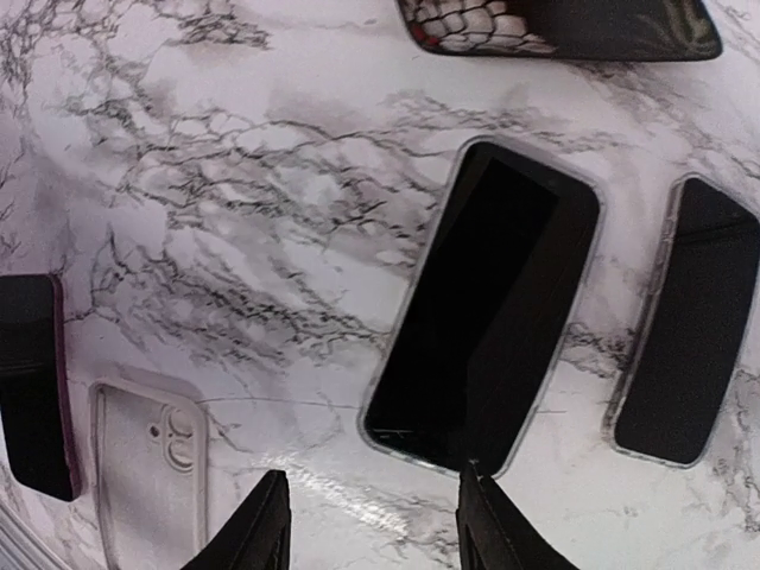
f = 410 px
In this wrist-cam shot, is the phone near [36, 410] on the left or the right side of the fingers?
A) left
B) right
A) left

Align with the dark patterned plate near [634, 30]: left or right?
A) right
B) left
A) right

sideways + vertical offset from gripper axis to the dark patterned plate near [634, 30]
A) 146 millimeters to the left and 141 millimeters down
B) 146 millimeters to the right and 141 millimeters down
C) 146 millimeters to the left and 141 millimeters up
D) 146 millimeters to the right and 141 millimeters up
D) 146 millimeters to the right and 141 millimeters up

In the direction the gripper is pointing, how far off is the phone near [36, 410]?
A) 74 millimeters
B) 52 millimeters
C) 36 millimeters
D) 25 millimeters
A) 74 millimeters

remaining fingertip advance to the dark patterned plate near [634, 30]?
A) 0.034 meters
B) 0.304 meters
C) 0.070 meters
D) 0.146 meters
D) 0.146 meters

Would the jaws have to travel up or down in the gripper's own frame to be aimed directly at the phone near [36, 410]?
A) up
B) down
B) down

